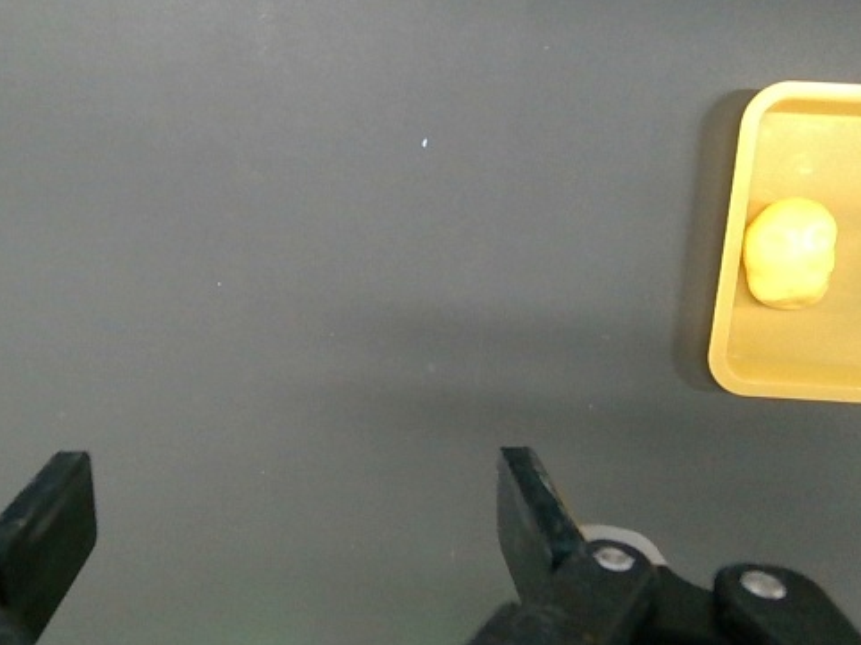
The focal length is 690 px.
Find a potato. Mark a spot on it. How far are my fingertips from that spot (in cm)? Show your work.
Where the fingertips would meet: pixel (297, 494), depth ≈ 16.4 cm
Potato: pixel (790, 252), depth ≈ 54.2 cm
Forward = object depth - fingertip depth = 54.2 - 16.4 = 37.8 cm
Right of the fingertips ≈ 36.5 cm
Down from the fingertips ≈ -4.6 cm
Total distance = √(forward² + right² + down²) = √(37.8² + 36.5² + (-4.6)²) = 52.7 cm
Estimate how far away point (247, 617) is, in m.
0.669
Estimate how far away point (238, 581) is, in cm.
66.3
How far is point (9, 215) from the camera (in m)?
0.617
